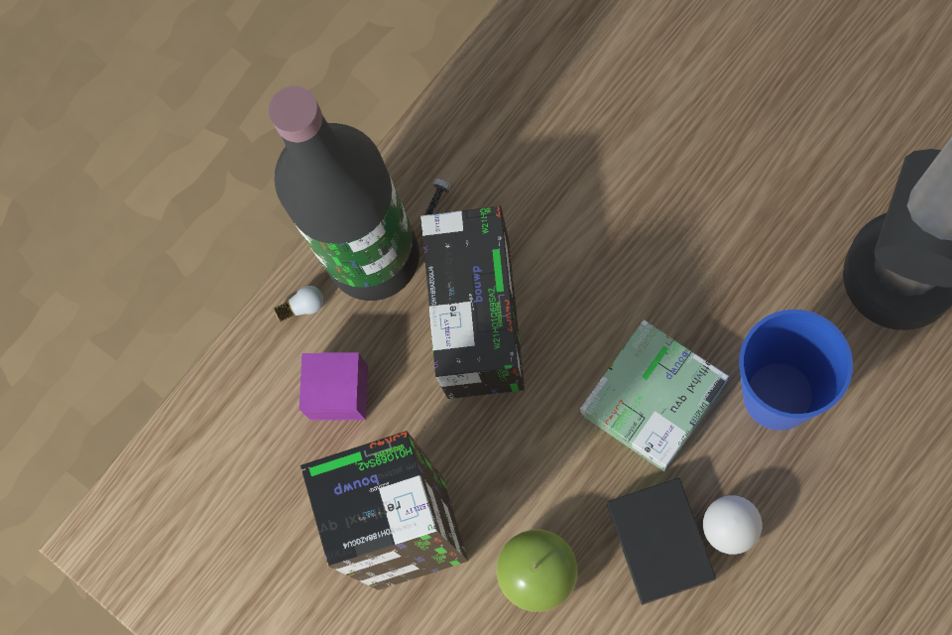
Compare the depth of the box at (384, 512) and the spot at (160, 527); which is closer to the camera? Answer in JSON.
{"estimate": "box at (384, 512)"}
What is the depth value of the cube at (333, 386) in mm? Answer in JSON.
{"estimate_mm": 1106}
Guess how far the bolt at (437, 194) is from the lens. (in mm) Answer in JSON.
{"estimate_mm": 1174}
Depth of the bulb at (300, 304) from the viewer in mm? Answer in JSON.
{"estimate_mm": 1151}
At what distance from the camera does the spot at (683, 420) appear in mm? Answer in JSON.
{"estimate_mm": 1090}
